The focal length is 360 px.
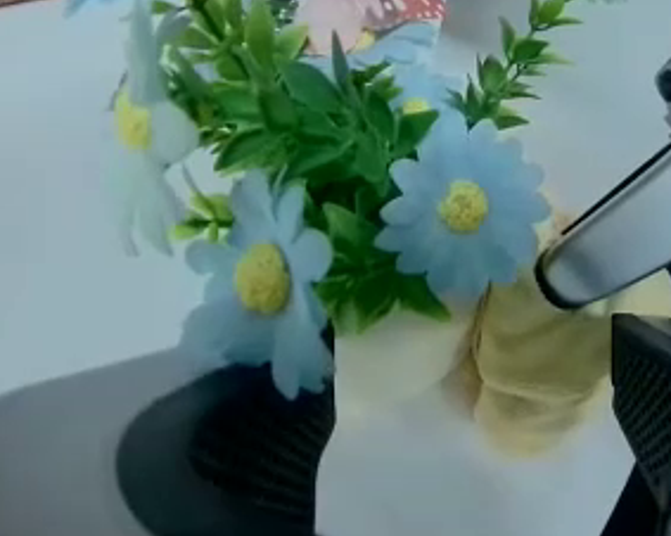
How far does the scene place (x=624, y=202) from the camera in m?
0.09

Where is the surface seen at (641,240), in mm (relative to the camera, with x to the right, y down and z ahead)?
(95, -2, 88)

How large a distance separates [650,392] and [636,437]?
0.69 inches

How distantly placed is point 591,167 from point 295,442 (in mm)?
383

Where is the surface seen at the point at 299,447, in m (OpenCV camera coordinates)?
(-0.010, 0.040, 0.086)

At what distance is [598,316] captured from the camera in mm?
106

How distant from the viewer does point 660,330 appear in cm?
6.0

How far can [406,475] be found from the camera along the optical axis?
15.5cm

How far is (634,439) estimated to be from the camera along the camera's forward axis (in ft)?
0.23

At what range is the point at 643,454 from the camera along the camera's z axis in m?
0.07

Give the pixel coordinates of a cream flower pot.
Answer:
[399, 361]

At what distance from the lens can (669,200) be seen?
0.08 meters

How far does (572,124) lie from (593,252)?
1.310 feet

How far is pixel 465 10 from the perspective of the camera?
538 mm
